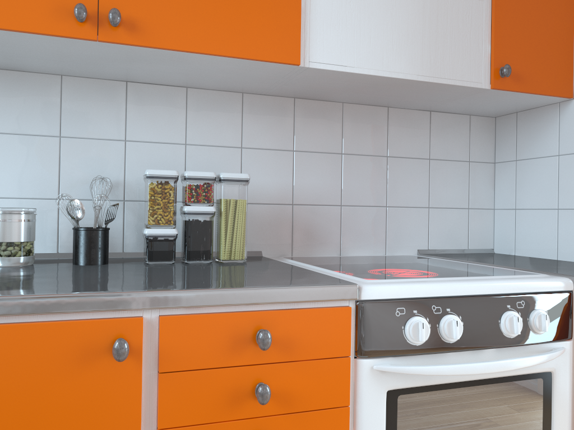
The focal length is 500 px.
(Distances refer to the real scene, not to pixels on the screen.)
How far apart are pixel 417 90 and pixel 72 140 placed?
1090 mm

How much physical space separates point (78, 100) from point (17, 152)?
23 cm

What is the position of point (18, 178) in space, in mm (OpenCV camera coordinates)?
(-738, -91, 1444)

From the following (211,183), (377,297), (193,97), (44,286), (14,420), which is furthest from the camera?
(193,97)

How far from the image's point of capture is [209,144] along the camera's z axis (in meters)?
1.63

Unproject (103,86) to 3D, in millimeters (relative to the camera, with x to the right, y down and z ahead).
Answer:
(-516, -377, 1520)

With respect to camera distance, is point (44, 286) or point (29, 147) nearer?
point (44, 286)

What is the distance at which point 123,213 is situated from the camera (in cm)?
154

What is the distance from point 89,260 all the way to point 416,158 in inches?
48.4

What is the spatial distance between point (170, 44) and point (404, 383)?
969 millimetres

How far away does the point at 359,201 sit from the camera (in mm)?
1807

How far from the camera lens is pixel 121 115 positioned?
1.54m

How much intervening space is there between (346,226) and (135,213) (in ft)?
2.42

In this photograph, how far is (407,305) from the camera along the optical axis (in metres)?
1.09

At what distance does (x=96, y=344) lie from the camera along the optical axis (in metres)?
0.88

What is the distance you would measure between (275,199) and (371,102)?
496 mm

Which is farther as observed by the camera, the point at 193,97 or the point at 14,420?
the point at 193,97

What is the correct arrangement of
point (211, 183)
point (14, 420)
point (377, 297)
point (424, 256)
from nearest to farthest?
point (14, 420) → point (377, 297) → point (211, 183) → point (424, 256)

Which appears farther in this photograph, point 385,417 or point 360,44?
point 360,44

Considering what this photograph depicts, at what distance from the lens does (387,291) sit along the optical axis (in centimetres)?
108

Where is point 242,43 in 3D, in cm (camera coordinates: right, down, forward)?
(-8, -43, 129)

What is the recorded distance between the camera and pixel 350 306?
1.06 m

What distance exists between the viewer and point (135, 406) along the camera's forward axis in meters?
0.90
